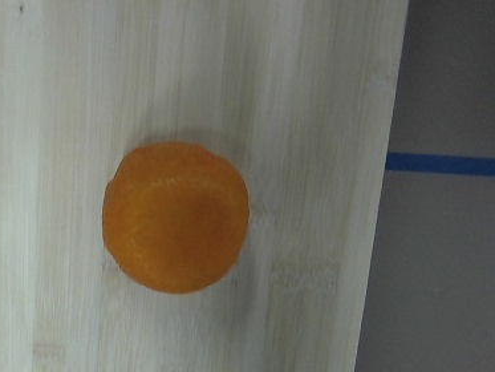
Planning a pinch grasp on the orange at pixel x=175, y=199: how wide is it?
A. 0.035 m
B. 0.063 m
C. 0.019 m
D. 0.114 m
B.
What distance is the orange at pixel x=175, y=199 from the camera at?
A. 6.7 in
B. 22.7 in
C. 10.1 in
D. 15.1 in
C.
